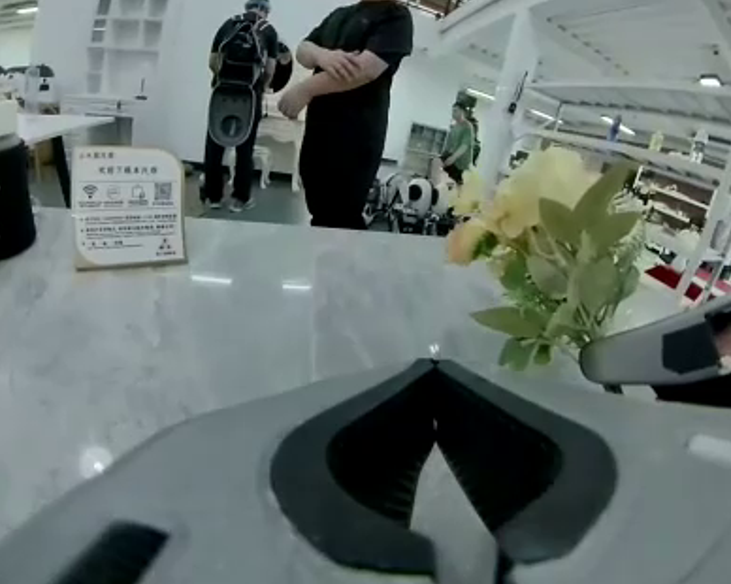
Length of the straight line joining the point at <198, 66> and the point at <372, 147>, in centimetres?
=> 279.4 centimetres
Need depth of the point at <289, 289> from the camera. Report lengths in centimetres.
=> 30.1 centimetres
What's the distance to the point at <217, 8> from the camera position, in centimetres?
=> 195.7 centimetres
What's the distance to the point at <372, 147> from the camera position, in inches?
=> 39.7 inches
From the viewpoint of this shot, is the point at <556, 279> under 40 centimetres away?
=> Yes
